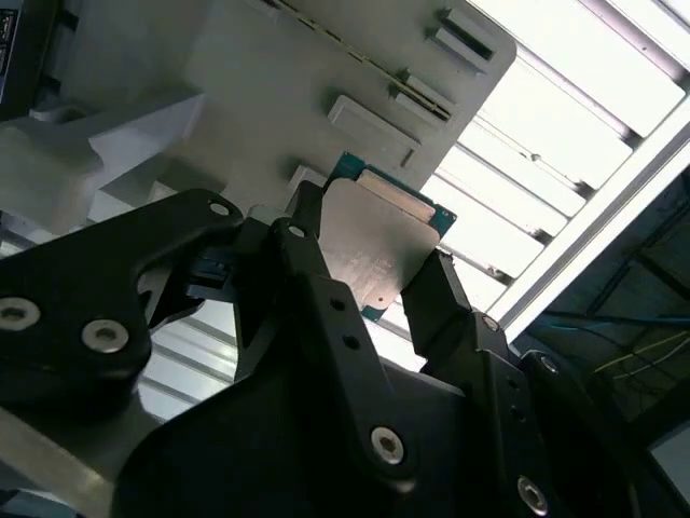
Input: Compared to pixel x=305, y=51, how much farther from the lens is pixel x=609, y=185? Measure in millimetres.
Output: Approx. 37 millimeters.
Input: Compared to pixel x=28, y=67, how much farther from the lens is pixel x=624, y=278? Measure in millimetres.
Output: Approx. 984 millimeters.
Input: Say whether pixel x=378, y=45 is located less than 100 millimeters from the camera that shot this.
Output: No.
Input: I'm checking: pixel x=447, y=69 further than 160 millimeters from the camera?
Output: Yes.
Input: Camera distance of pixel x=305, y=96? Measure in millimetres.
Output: Approx. 248 millimeters.
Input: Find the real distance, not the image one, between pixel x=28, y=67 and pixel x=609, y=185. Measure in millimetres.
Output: Approx. 357 millimeters.
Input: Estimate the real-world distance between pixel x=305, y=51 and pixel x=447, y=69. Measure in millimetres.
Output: Approx. 81 millimeters.
